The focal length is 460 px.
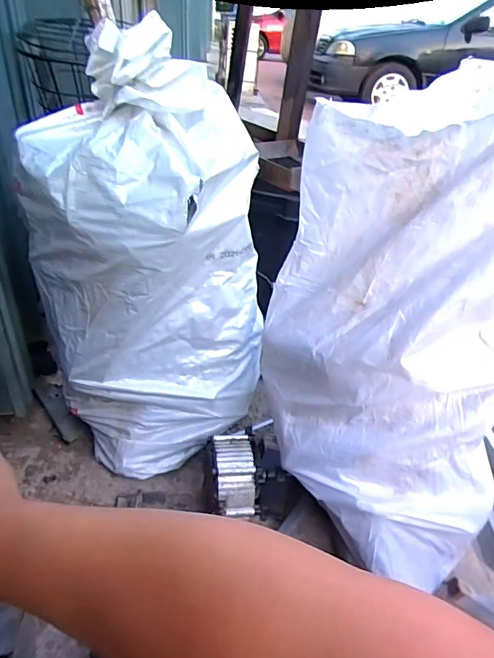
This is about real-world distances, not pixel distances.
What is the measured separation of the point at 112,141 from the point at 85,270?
17.2 centimetres

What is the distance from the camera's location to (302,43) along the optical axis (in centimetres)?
100.3

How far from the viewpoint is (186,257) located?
2.047ft

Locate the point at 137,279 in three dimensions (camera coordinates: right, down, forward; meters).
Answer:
(-0.142, -0.064, 0.600)

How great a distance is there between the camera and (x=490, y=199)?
19.10 inches

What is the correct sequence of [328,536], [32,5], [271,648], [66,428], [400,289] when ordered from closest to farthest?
[271,648]
[400,289]
[328,536]
[66,428]
[32,5]

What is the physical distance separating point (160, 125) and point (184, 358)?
1.155 ft

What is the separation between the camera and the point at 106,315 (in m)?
0.652

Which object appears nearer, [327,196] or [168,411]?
[327,196]

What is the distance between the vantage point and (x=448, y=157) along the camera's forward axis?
1.673ft

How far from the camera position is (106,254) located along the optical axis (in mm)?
587

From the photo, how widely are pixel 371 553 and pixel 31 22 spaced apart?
134.9 cm

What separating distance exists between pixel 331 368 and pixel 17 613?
0.428m

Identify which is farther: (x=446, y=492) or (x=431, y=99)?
(x=446, y=492)

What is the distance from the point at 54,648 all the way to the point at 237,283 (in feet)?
1.783

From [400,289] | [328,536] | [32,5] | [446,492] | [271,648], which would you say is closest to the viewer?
[271,648]

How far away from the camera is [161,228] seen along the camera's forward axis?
555 mm

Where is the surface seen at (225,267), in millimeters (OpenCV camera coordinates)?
(-33, -93, 703)

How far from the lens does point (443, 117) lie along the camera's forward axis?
1.948ft

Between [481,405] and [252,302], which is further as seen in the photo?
[252,302]

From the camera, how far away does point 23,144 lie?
609 mm

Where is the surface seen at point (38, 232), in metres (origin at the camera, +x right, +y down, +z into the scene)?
(-0.303, -0.141, 0.674)

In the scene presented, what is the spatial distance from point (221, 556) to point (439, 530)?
1.900ft
